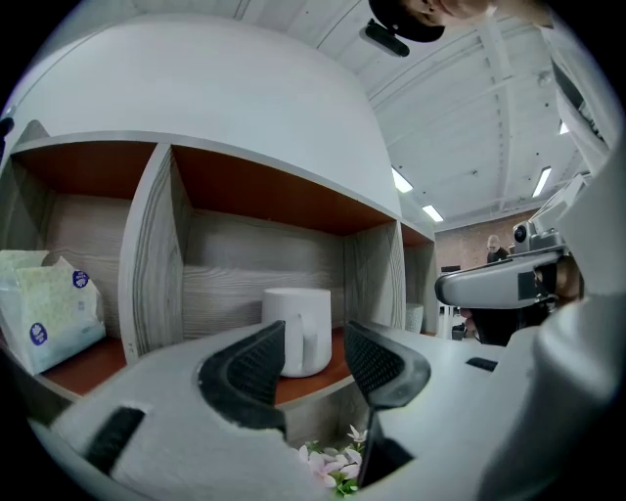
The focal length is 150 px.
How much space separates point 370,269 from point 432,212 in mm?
3744

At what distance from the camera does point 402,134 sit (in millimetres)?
1457

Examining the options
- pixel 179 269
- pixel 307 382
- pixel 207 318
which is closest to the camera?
pixel 307 382

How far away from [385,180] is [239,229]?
57.3cm

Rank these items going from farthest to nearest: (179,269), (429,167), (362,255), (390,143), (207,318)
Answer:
1. (429,167)
2. (390,143)
3. (362,255)
4. (207,318)
5. (179,269)

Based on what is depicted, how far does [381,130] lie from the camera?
1464 millimetres

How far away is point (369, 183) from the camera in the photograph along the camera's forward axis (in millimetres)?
452

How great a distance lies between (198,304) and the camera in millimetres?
169

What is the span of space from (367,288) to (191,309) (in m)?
0.29

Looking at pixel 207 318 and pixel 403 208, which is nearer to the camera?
pixel 207 318

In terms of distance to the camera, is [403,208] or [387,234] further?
[403,208]

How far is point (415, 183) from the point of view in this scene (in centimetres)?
241.6

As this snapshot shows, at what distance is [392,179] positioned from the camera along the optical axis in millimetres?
575

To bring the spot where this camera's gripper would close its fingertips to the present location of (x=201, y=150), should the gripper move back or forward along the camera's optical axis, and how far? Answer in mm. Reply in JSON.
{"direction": "back", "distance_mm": 24}

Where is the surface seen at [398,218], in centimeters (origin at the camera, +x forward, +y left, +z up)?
(23.5, -14.7, 5.6)

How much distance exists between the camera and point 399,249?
0.22m

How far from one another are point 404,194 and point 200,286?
3.50m

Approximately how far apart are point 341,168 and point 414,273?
388mm

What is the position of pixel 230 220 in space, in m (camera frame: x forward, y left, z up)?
(0.210, 0.130, 0.047)

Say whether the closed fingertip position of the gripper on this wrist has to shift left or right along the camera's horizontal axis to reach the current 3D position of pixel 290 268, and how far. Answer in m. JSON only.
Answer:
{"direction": "left", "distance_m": 0.049}

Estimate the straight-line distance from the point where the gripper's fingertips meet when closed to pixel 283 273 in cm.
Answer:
15.2

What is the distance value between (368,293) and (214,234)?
28.2 centimetres

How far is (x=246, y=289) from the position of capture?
0.21 meters

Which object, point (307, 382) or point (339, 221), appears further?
point (339, 221)

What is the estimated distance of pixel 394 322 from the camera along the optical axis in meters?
0.21

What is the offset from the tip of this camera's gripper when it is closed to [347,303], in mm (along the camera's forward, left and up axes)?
(203, -66, -65)

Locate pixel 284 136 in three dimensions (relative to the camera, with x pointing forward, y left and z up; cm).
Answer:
(29.2, 7.0, 26.7)
